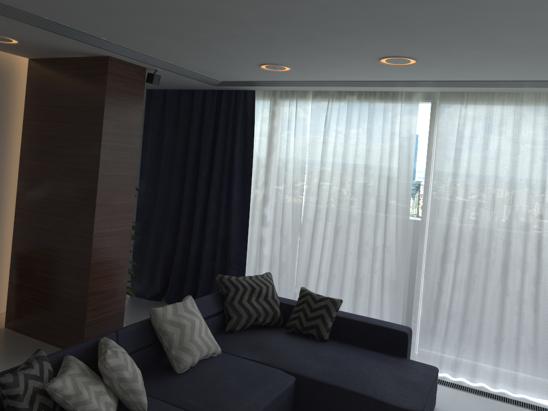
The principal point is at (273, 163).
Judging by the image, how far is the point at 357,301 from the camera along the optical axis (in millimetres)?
4651

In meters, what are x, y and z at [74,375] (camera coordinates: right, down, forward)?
(-1.02, 1.09, 2.43)

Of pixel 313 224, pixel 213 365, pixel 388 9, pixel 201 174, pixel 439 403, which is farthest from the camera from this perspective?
pixel 201 174

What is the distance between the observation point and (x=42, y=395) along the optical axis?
2291mm

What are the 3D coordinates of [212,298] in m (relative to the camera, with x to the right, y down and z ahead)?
(-0.52, 1.15, 4.04)

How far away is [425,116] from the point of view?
180 inches

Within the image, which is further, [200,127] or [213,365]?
[200,127]

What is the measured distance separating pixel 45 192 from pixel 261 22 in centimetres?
279

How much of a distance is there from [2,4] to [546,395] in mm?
4889

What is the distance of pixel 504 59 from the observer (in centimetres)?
299

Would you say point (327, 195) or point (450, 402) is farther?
point (327, 195)

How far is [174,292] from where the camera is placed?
559cm

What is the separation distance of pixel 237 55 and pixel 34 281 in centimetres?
278

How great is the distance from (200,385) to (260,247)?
7.31 ft

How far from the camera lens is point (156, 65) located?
422cm

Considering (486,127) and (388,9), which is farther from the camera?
(486,127)

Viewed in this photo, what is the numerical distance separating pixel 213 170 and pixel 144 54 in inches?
73.9

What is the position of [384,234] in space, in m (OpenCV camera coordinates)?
(1.06, 0.69, 4.54)

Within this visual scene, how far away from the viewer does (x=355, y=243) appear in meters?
4.76

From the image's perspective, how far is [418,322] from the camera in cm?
449

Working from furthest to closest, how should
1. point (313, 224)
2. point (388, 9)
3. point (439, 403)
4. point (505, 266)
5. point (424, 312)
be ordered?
1. point (313, 224)
2. point (424, 312)
3. point (505, 266)
4. point (439, 403)
5. point (388, 9)

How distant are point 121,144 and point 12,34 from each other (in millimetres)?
1197

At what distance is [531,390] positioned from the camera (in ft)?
12.9
